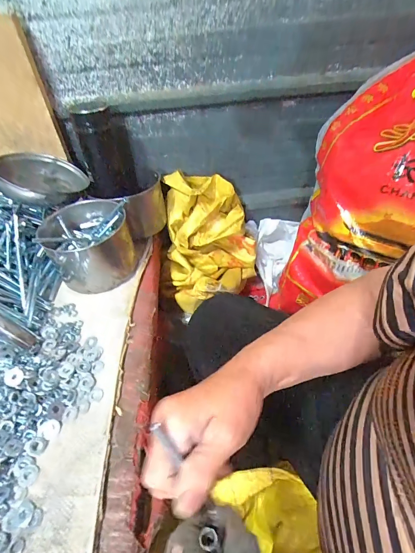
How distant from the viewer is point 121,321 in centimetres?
46.0

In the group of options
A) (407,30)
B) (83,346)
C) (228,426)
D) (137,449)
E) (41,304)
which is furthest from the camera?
(407,30)

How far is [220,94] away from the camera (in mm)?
550

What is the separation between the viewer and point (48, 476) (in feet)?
1.052

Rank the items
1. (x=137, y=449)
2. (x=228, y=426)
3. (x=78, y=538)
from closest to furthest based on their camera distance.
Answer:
(x=228, y=426) → (x=78, y=538) → (x=137, y=449)

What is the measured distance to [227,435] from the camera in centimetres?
23.4

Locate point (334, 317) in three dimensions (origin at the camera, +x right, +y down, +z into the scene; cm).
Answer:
(13.9, 4.5, 34.8)

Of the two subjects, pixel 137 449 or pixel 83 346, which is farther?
pixel 83 346

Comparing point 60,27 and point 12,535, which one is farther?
point 60,27

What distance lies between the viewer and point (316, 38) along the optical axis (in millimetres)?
530

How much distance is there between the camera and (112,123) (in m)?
0.547

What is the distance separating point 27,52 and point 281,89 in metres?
0.411

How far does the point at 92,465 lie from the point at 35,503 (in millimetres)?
56

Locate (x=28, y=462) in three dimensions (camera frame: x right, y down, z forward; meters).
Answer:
(-0.185, 0.193, 0.329)

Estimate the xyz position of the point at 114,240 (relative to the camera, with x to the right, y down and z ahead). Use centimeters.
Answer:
(-14.6, -5.7, 49.7)

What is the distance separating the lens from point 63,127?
552 millimetres

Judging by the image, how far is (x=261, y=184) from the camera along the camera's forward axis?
2.304 feet

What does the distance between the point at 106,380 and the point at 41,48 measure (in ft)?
1.615

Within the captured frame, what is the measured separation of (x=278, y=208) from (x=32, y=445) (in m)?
0.634

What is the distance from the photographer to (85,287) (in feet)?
1.641

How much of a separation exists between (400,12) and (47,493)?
0.794 metres

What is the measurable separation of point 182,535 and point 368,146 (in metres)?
0.524

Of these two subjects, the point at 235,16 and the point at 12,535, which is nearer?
the point at 12,535
